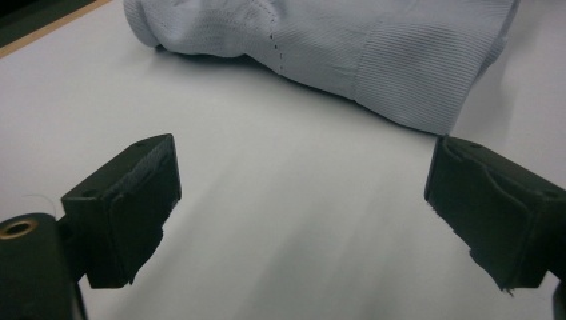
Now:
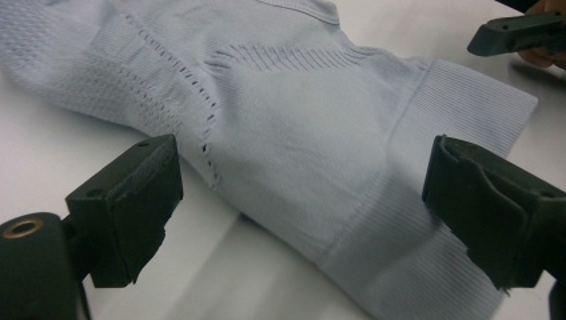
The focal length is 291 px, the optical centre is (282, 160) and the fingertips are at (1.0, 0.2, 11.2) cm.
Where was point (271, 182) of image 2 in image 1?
[311, 39]
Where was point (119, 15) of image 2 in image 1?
out of view
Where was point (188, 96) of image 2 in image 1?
[258, 12]
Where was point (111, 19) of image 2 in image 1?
out of view
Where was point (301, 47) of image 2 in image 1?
out of view
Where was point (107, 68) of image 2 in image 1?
[212, 15]
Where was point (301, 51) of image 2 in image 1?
out of view
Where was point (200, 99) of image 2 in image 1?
[265, 13]
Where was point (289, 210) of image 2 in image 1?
[325, 53]
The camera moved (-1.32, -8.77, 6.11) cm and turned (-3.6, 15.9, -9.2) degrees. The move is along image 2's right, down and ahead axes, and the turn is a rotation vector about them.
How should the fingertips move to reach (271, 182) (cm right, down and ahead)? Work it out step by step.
In image 1: (311, 39)
Lens distortion: small
Without the rotation = (311, 39) rotated by (3.6, -15.9, 9.2) degrees = (251, 17)
Shift in y = 17 - 182 = -165 px
Pixels from centre = 17 - 160 = -143 px
Depth = (focal length * move down - pixels from centre * move ahead) / shift = (291 * (-8.77) - (-143) * 6.11) / (-165) = (-2552.07 - (-873.73)) / (-165) = -1678.34 / (-165) = 10.2 cm
Right of the camera = (x - centre x) * depth / focal length = (271 - 282) * 10.2 / 291 = -0.4 cm
Down from the camera = (y - centre y) * depth / focal length = (182 - 160) * 10.2 / 291 = 0.8 cm
From the fingertips = (right, down, depth) - fingertips = (-0.4, 0.8, 10.2) - (1.0, 0.2, 11.2) = (-1.4, 0.6, -1.0) cm
Would the fingertips close on that exact spot? yes
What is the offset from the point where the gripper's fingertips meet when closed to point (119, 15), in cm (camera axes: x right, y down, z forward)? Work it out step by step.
In image 1: out of view, so can't triangulate
Depth ~ 12.0 cm
Right of the camera = (x - centre x) * depth / focal length = (119 - 282) * 12.0 / 291 = -6.7 cm
Down from the camera = (y - centre y) * depth / focal length = (15 - 160) * 12.0 / 291 = -6.0 cm
From the fingertips = (right, down, depth) - fingertips = (-6.7, -6.0, 12.0) - (1.0, 0.2, 11.2) = (-7.7, -6.2, 0.8) cm
Would the fingertips close on that exact spot? no
